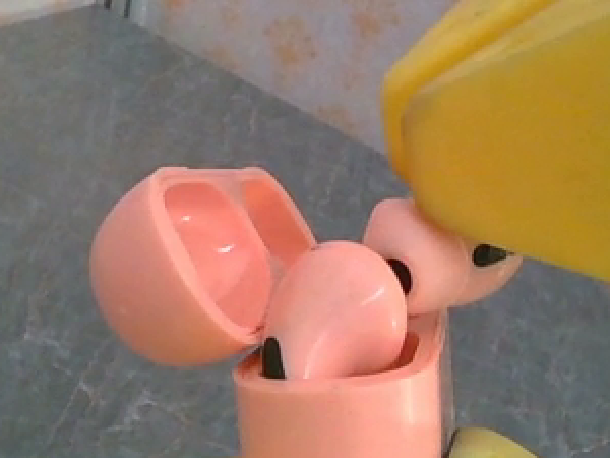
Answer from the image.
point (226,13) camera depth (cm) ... 77.8
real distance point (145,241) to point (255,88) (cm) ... 66.2
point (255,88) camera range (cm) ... 73.1
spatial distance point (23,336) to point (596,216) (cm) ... 40.3
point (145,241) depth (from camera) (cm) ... 8.3
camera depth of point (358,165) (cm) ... 66.6
